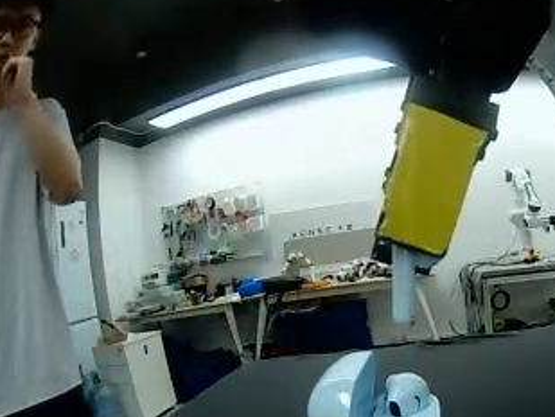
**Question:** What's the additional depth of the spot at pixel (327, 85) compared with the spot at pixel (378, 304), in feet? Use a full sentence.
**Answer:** The distance from the camera to the spot at pixel (327, 85) exceeds that to the spot at pixel (378, 304) by 1.5 ft.

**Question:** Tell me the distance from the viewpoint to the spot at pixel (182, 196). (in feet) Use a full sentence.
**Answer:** From the viewpoint of this photo, the spot at pixel (182, 196) is 12.4 ft away.

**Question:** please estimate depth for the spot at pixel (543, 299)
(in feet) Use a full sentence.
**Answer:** Seen from the camera, the spot at pixel (543, 299) lies at a depth of 7.7 ft.

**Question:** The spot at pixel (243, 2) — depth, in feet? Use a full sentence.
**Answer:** In camera coordinates, the spot at pixel (243, 2) has a depth of 9.9 ft.

